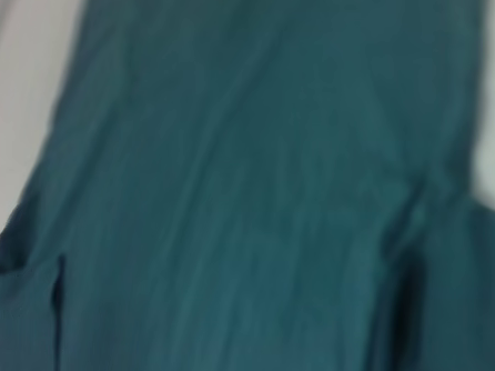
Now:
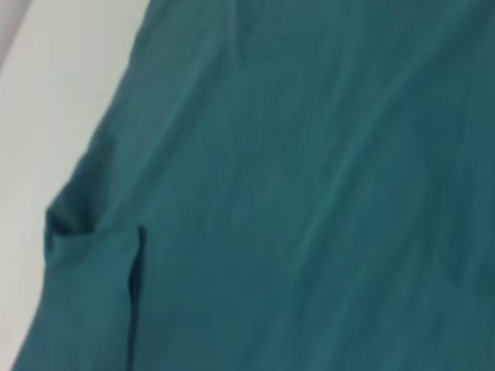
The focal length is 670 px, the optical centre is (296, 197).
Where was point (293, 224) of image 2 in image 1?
[165, 220]
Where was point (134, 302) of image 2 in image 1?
[58, 313]
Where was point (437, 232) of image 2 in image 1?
[255, 198]
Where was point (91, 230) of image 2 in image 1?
[24, 265]
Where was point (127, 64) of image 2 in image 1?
[47, 132]
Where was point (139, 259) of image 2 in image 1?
[60, 279]
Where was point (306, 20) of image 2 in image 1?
[170, 66]
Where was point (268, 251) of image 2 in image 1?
[148, 245]
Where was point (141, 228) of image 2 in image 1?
[61, 256]
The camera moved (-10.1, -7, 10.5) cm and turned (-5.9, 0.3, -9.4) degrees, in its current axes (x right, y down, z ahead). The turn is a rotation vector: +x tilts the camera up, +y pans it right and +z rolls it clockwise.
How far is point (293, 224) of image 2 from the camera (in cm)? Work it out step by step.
In image 1: (165, 220)
Lens distortion: small
With the camera's turn undone = (165, 220) rotated by (5.9, -0.3, 9.4) degrees = (165, 129)
Parallax in x = 165 - 293 = -128 px
Pixels from centre = 165 - 296 = -131 px
Depth = (focal length * move right - pixels from centre * move ahead) / parallax = (670 * (-10.1) - (-131) * 10.5) / (-128) = (-6767 - (-1375.5)) / (-128) = -5391.5 / (-128) = 42.1 cm
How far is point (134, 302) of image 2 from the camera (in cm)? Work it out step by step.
In image 1: (58, 313)
Lens distortion: small
With the camera's turn undone = (58, 313) rotated by (5.9, -0.3, 9.4) degrees = (46, 203)
Parallax in y = 203 - 302 = -99 px
Pixels from centre = 203 - 197 = 6 px
Depth = (focal length * move down - pixels from centre * move ahead) / parallax = (670 * (-7) - 6 * 10.5) / (-99) = (-4690 - 63) / (-99) = -4753 / (-99) = 48.0 cm
